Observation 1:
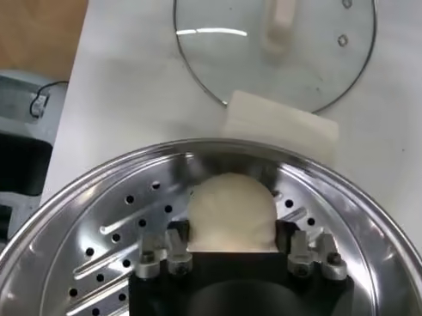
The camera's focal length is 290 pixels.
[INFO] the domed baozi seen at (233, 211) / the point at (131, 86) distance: 10 inches.
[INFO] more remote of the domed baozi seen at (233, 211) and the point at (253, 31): The point at (253, 31).
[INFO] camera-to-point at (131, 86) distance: 16 inches.
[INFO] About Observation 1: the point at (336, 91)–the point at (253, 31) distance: 6 inches.
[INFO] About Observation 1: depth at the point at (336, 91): 15 inches.
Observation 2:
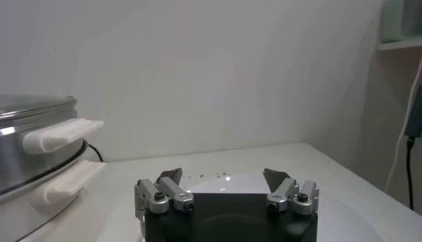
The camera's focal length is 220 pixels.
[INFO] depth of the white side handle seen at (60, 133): 9 inches.
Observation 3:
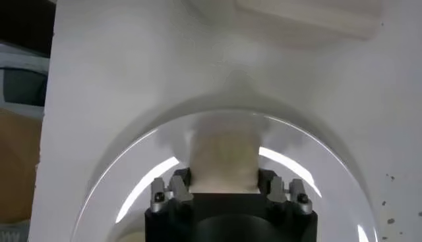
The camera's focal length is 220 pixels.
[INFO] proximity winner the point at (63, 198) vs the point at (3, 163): The point at (63, 198).
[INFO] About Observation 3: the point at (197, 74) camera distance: 9 inches.
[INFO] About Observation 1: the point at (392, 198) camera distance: 15 inches.
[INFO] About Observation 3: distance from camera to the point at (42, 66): 29 inches.
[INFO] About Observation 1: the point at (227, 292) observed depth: 5 inches.
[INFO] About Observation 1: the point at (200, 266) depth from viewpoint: 6 inches.
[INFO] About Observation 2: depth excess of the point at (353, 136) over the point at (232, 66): 5 inches.
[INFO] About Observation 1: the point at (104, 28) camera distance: 16 inches.
